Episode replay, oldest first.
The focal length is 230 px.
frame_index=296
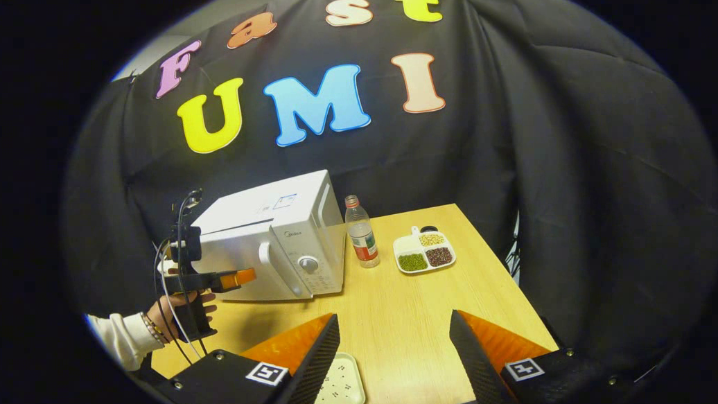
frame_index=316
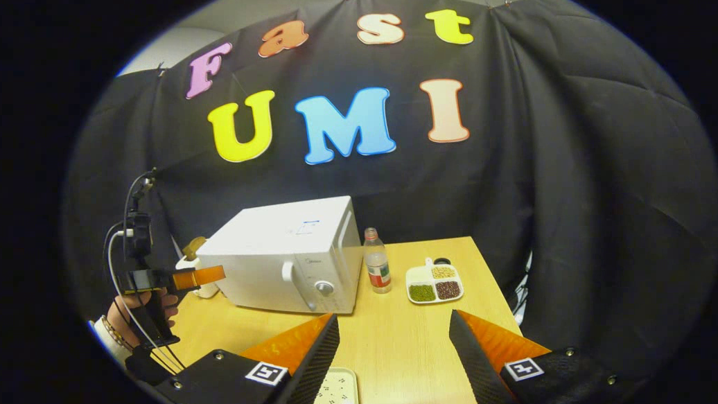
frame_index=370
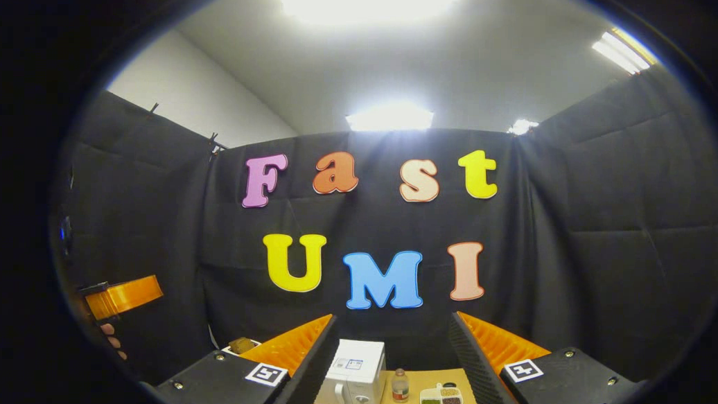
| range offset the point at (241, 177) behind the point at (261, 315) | 24.2 cm |
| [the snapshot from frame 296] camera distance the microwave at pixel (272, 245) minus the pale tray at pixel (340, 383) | 14.5 cm |
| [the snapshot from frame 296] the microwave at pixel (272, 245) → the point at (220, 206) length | 34.5 cm |
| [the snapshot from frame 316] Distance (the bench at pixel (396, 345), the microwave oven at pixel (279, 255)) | 35.1 cm |
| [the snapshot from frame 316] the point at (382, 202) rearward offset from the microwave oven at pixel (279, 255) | 36.5 cm |
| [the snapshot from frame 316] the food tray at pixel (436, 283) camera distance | 55.6 cm |
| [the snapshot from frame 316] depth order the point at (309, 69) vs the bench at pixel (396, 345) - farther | The point at (309, 69) |
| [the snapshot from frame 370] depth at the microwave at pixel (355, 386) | 41.6 cm |
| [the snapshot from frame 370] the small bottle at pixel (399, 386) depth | 46.7 cm |
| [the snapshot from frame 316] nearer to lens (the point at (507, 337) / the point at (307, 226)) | The point at (507, 337) |
